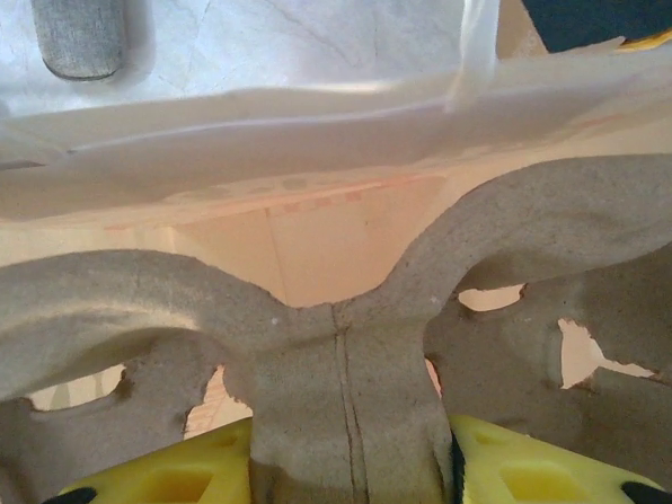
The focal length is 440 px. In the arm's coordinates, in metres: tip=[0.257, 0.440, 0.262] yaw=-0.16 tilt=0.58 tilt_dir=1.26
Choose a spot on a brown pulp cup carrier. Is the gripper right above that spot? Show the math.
Brown pulp cup carrier: at (343, 338)
Going straight down, the gripper lands at: (355, 439)
Error right in the image: about -0.004 m
Error up in the image: about 0.022 m
Image right, in the arm's axes = (cos(yaw), sin(yaw)) = (cos(-0.16), sin(-0.16)) = (0.987, -0.159)
Image up, in the arm's axes = (-sin(yaw), cos(yaw)) = (0.159, 0.987)
Move = error right * image right + error up * image up = -0.004 * (0.987, -0.159) + 0.022 * (0.159, 0.987) = (0.000, 0.022) m
New position = tip + move = (0.257, 0.440) + (0.000, 0.022) = (0.257, 0.462) m
Distance to move = sqrt(0.000^2 + 0.022^2) = 0.022 m
Lined up (within 0.02 m)? 0.022 >= 0.02, so no
